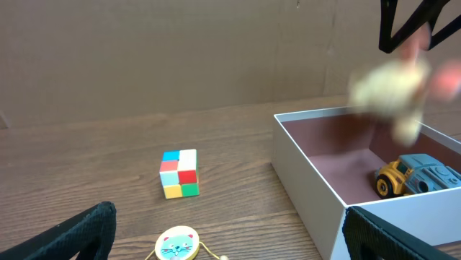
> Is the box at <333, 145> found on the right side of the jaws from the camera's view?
Yes.
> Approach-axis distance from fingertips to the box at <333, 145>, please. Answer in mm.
289 mm.
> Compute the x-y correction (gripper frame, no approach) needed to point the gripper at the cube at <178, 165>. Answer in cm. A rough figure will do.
Left by 7 cm, down by 11 cm.
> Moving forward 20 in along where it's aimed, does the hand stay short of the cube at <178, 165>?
No.
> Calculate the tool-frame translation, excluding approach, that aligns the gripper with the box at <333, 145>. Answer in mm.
Right by 181 mm, down by 132 mm.
